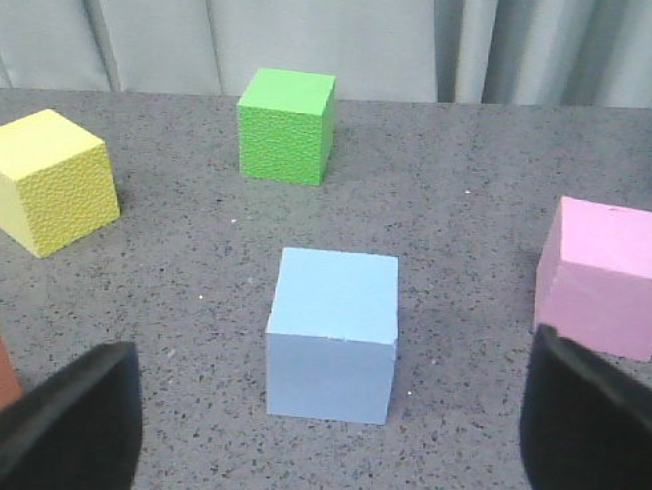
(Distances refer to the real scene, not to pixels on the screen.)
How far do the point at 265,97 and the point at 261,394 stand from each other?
0.217 metres

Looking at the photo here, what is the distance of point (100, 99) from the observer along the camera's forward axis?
574 mm

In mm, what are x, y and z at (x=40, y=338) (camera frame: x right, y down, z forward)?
(-157, 51, 363)

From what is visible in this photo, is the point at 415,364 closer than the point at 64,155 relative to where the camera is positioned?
Yes

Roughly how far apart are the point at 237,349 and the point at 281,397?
52 millimetres

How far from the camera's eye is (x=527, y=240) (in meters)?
0.444

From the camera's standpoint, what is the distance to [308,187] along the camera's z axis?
0.483 metres

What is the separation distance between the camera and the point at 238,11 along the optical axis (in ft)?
1.801

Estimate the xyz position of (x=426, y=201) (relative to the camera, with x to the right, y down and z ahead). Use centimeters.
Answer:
(7.3, -3.2, 47.3)

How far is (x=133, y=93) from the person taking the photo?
1.910 ft

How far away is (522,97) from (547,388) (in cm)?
55.0

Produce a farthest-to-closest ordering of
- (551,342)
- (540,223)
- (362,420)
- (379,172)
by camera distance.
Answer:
(379,172), (540,223), (362,420), (551,342)

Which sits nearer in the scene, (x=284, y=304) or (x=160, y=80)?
(x=284, y=304)

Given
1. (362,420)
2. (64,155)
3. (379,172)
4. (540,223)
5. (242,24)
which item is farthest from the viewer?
(242,24)

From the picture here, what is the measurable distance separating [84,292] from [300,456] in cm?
16.9

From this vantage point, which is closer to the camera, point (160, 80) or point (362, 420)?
point (362, 420)

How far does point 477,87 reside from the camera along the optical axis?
59.2 cm

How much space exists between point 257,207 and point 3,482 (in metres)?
0.397

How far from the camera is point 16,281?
397 millimetres

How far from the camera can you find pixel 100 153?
410 mm

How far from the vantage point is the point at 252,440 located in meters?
0.319

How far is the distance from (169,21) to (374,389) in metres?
0.375

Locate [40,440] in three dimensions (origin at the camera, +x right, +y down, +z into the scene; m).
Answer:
(-0.033, 0.022, 0.076)
